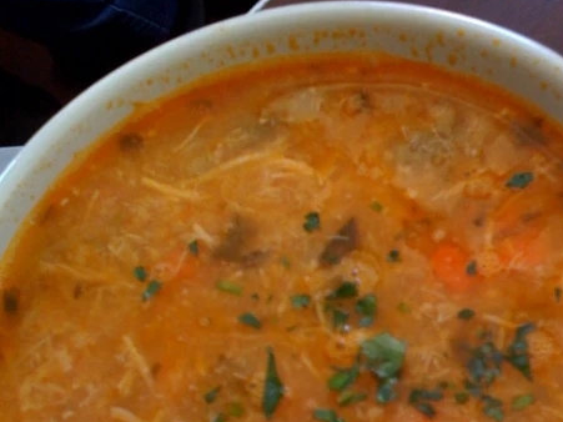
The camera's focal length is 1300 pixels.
### How wide does the chopped parsley @ [271, 387] measure?
Side to side, the width of the chopped parsley @ [271, 387] is about 0.005 m.

### Let me know the length of the chopped parsley @ [271, 387].
The actual length of the chopped parsley @ [271, 387] is close to 0.017 m.

